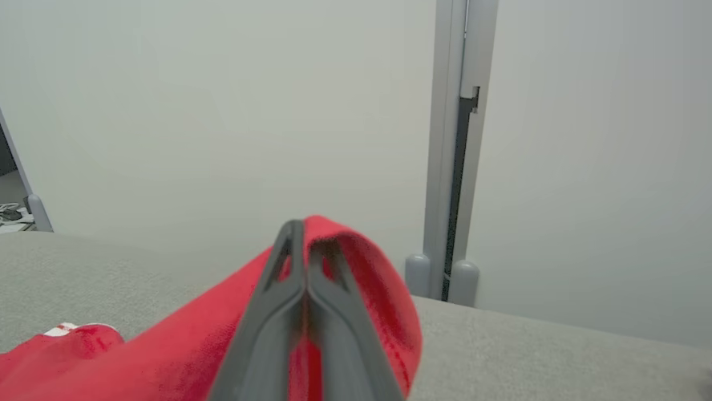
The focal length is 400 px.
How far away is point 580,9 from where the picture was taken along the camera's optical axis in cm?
44.8

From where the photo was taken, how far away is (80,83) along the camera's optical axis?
2.315 feet

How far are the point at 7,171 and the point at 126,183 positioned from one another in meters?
1.52

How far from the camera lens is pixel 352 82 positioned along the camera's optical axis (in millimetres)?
553

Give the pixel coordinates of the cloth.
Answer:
(361, 279)

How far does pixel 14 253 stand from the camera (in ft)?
1.43

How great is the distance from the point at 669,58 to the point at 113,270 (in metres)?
0.63

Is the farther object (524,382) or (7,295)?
(7,295)

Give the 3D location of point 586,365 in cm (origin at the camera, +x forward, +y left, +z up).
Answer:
(28.9, -16.1, -11.6)

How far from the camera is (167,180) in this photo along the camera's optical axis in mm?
736

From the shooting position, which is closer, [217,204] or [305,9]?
[305,9]

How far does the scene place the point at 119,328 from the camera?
30.0 centimetres

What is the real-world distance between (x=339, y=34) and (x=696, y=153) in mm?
442

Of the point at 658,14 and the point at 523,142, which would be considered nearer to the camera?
the point at 658,14

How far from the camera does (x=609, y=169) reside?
1.658ft

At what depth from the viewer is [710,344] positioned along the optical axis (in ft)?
1.81

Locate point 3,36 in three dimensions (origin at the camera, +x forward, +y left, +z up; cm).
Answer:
(71.7, 72.9, 34.3)

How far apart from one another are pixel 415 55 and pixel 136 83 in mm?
493
